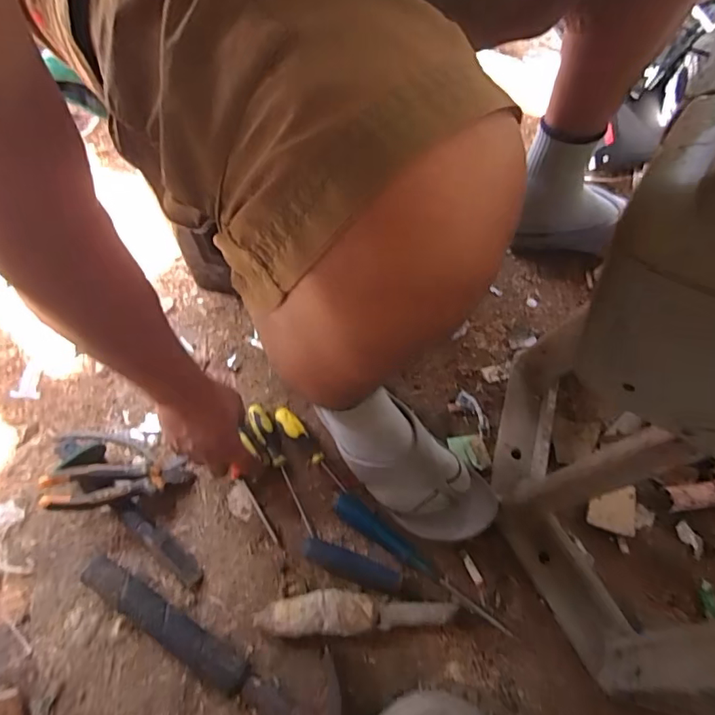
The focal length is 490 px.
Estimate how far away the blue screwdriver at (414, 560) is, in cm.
55.5
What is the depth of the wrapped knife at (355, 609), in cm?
52.1
